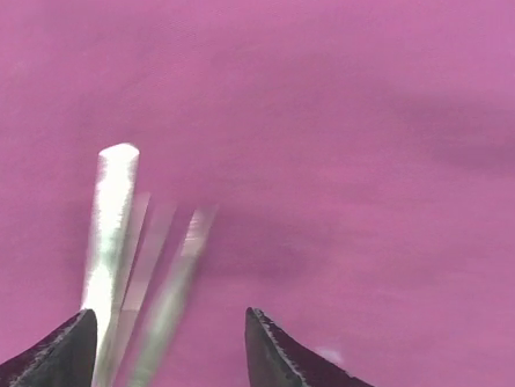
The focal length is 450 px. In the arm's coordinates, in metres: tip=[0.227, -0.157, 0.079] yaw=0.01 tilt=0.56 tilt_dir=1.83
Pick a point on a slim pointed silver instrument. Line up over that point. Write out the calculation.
Slim pointed silver instrument: pixel (164, 313)
Spot straight below the gripper: (199, 251)
Gap right in the image ≈ -0.017 m
Gap up in the image ≈ -0.033 m
Image right, in the arm's axes = (cos(yaw), sin(yaw)) = (cos(0.01), sin(0.01)) = (1.000, 0.010)
Image up, in the arm's axes = (-sin(yaw), cos(yaw)) = (-0.010, 1.000)
Move = gap right × image right + gap up × image up = -0.017 × (1.000, 0.010) + (-0.033) × (-0.010, 1.000) = (-0.017, -0.033) m
New position = tip + move = (0.227, -0.157) + (-0.017, -0.033) = (0.210, -0.190) m
Length of the move = √((-0.017)² + (-0.033)²) = 0.037 m
Already lined up (within 0.02 m)? 0.037 ≥ 0.02, so no
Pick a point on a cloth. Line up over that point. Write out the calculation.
Cloth: pixel (360, 109)
Spot straight below the gripper: (199, 251)
Gap right in the image ≈ 0.066 m
Gap up in the image ≈ 0.065 m
Image right, in the arm's axes = (cos(yaw), sin(yaw)) = (cos(0.01), sin(0.01)) = (1.000, 0.010)
Image up, in the arm's axes = (-sin(yaw), cos(yaw)) = (-0.010, 1.000)
Move = gap right × image right + gap up × image up = 0.066 × (1.000, 0.010) + 0.065 × (-0.010, 1.000) = (0.065, 0.066) m
New position = tip + move = (0.227, -0.157) + (0.065, 0.066) = (0.292, -0.091) m
Length of the move = √(0.065² + 0.066²) = 0.093 m
Already lined up (within 0.02 m)? 0.093 ≥ 0.02, so no
